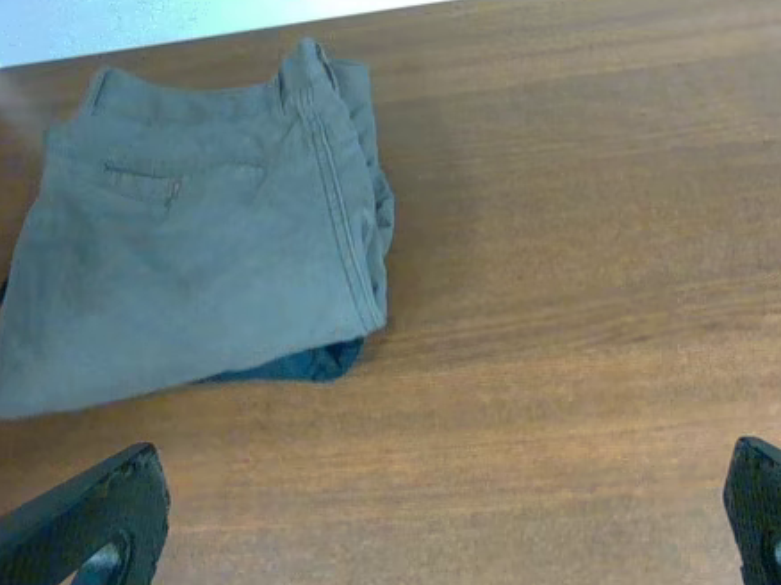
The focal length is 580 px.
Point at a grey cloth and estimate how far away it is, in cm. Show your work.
Pixel: (197, 268)
Opposite edges: (15, 249), (391, 195)
Span in the image = sqrt((391 - 15)^2 + (249 - 195)^2) = 380 px
Real span ≈ 25.3 cm
Distance from the camera = focal length * real span / span in the image = 580 * 25.3 / 380 = 38.6 cm
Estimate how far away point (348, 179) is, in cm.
37.9
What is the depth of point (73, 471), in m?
0.40
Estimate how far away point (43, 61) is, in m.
0.66
